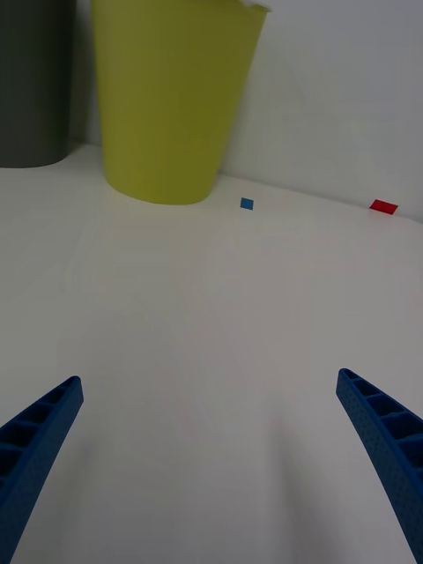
Which one is closer to the lens, point <90, 400> or point <300, 256>, in this image?
Answer: Point <90, 400>.
Which one is closer to the lens, point <221, 202> or point <156, 295>, in this image?
Answer: Point <156, 295>.
Which one is closer to the lens, point <409, 189> or point <334, 304>, in this image?
Answer: Point <334, 304>.
